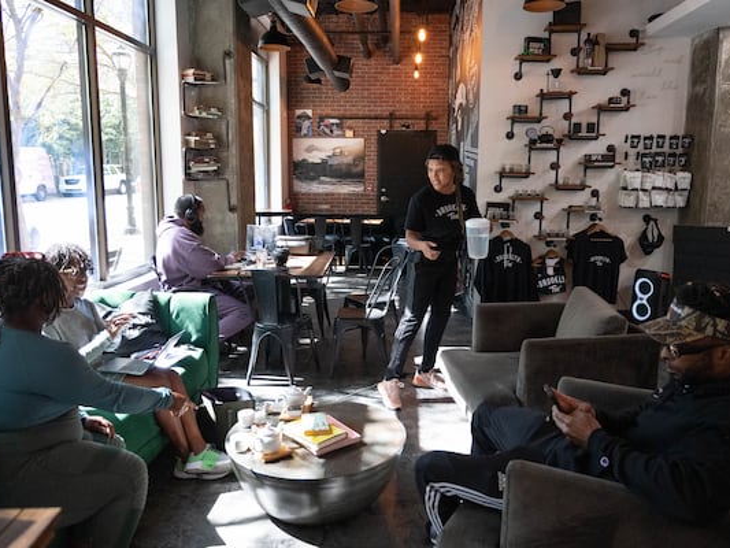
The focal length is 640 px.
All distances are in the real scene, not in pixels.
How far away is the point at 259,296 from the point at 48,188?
158cm

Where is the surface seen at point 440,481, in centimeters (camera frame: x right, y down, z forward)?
(24, 68, 208)

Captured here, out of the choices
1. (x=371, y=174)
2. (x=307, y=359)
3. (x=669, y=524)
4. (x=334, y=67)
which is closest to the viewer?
(x=669, y=524)

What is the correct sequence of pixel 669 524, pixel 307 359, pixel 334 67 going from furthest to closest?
1. pixel 334 67
2. pixel 307 359
3. pixel 669 524

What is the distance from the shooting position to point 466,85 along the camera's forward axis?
24.7 ft

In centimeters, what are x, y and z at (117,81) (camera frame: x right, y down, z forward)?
(-206, -160, 525)

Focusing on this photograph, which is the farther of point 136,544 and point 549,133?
point 549,133

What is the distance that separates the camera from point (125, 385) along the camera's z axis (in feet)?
7.38

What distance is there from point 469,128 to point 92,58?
13.1ft

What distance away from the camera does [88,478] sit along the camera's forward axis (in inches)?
82.6

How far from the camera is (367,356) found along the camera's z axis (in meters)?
5.12

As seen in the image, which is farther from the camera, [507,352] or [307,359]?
[307,359]

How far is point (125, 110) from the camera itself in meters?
5.45

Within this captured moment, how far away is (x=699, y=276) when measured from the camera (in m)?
5.67

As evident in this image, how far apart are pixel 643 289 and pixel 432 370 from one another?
251 cm

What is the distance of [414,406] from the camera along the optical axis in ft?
13.3

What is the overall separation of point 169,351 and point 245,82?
4.10 metres

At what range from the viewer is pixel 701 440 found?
1.58 m

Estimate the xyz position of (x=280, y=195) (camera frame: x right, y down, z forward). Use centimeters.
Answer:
(-141, -131, 1058)

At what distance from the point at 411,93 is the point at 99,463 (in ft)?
31.3

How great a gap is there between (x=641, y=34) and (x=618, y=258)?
6.62 feet

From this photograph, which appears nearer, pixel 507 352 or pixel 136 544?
pixel 136 544

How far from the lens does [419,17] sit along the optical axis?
10.6 meters
